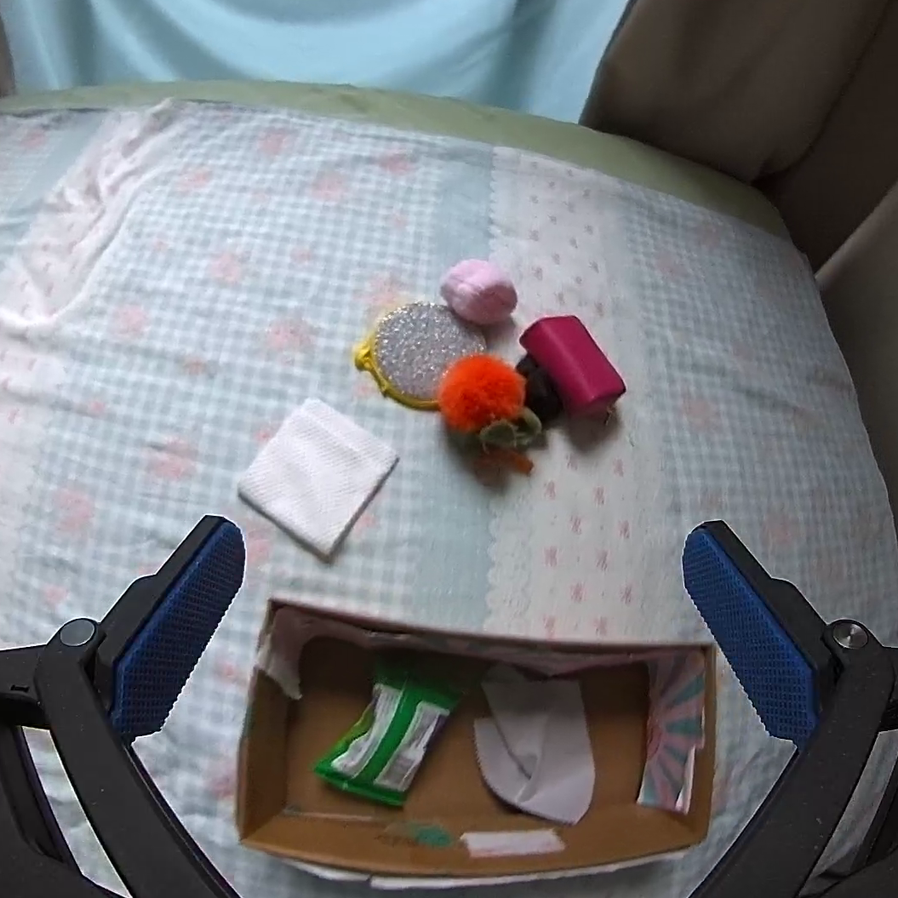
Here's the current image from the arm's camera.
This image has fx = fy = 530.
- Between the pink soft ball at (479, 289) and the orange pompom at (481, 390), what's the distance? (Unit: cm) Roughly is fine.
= 11
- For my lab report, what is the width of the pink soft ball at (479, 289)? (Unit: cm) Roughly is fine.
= 8
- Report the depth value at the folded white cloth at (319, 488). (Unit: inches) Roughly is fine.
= 16
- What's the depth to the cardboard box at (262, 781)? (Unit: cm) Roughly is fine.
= 24
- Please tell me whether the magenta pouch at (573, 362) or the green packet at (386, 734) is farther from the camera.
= magenta pouch
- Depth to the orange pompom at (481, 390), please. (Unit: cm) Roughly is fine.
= 43
